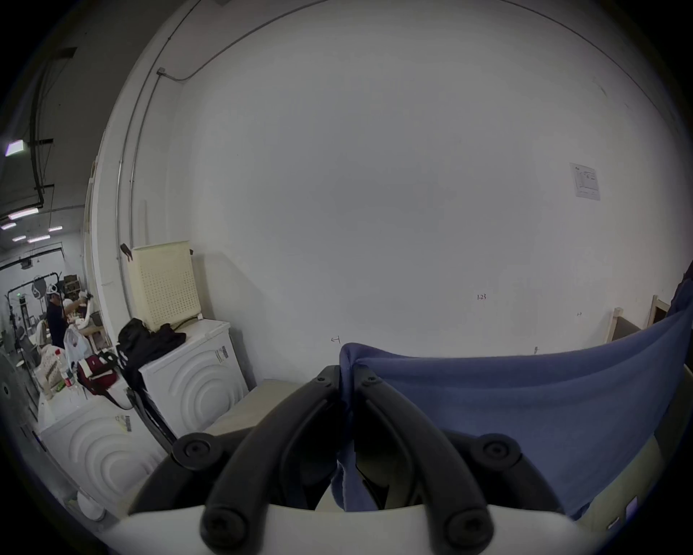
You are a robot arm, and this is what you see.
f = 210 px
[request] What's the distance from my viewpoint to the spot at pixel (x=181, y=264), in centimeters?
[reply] 94.1 cm
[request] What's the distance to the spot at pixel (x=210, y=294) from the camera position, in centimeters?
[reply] 122.3 cm
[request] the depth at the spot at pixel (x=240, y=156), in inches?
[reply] 37.2 in
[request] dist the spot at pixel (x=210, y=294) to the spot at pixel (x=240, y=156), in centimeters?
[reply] 92.2 cm
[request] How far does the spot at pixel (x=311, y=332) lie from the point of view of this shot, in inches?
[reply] 39.4 in
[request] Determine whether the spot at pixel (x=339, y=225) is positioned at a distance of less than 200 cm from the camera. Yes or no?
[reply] yes
